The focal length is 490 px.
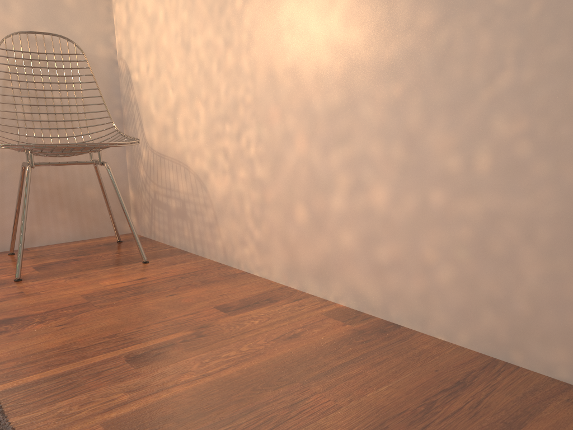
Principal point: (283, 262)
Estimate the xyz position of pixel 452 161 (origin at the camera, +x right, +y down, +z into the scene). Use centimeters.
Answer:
(38, -23, 111)

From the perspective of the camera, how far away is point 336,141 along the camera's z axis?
1368mm

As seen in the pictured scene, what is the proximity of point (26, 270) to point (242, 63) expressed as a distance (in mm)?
1099

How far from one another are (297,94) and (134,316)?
0.79m

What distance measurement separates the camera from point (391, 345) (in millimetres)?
1188

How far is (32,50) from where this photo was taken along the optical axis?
2079 millimetres

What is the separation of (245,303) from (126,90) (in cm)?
137

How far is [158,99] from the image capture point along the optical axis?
2.09 metres

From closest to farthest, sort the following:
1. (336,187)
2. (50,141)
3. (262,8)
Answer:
(336,187) → (262,8) → (50,141)

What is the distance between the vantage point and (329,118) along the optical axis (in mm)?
1372

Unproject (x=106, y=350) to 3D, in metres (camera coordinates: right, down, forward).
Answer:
(-0.42, 0.21, 1.18)

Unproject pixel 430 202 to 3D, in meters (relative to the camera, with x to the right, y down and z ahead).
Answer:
(0.35, -0.14, 1.17)

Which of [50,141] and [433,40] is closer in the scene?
[433,40]

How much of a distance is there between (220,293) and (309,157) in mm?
509

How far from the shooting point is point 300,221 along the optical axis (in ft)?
5.04

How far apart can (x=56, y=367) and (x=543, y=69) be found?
1.17 metres

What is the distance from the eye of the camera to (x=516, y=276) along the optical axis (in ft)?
3.44

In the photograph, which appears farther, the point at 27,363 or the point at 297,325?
the point at 297,325

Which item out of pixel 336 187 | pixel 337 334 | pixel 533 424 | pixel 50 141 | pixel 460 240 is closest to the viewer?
pixel 533 424

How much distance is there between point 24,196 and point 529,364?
5.43 ft

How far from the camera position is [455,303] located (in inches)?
46.1

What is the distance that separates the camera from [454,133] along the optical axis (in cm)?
110

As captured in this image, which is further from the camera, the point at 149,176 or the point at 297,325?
the point at 149,176
